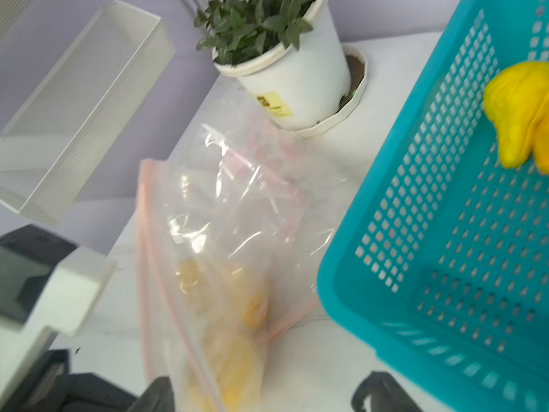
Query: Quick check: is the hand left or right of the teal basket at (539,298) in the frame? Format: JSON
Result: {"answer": "left"}
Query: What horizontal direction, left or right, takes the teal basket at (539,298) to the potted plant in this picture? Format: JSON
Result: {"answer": "left"}
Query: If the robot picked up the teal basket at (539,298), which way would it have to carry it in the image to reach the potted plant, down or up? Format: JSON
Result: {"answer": "up"}
